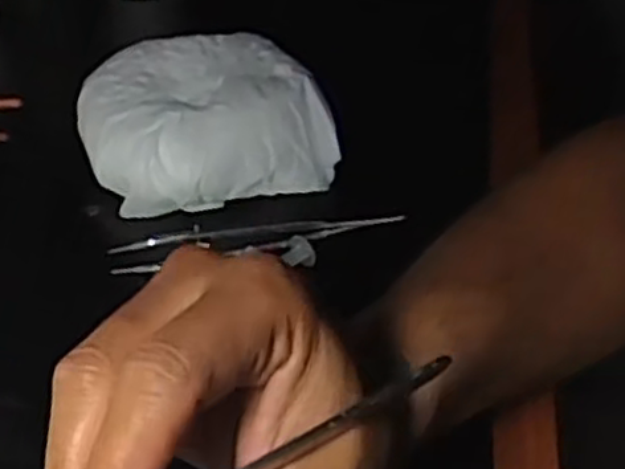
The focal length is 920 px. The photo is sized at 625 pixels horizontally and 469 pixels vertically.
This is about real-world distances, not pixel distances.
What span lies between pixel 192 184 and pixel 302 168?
5.7 cm

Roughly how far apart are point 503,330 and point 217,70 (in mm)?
236

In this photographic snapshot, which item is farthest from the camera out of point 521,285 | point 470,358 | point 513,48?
point 513,48

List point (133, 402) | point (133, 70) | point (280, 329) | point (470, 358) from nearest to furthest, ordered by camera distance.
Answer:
point (133, 402)
point (280, 329)
point (470, 358)
point (133, 70)

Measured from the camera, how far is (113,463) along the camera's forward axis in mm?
200

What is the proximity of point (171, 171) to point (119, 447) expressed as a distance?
259 millimetres

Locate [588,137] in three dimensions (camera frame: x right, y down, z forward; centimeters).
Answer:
(11.0, -3.8, 40.1)

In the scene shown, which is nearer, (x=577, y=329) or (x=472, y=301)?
(x=472, y=301)

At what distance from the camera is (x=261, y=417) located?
0.239 metres

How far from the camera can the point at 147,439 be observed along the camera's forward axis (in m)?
0.201

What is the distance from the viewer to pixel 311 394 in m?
0.240

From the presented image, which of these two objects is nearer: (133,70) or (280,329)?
(280,329)

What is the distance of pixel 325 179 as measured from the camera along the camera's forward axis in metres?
0.475

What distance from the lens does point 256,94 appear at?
471mm

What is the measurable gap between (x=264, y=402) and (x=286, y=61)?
0.945 ft

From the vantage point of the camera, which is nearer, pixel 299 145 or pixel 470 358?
pixel 470 358

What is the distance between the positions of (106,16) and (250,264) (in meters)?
0.512

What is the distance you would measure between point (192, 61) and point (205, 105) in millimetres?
44

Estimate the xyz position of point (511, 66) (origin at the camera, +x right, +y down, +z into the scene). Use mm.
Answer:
(177, -150, 892)

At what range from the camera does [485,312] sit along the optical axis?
12.59 inches

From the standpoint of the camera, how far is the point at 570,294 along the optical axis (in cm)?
35.0

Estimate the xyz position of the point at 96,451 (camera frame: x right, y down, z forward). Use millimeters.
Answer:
(-49, 49, 202)

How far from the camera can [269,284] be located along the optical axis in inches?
9.16
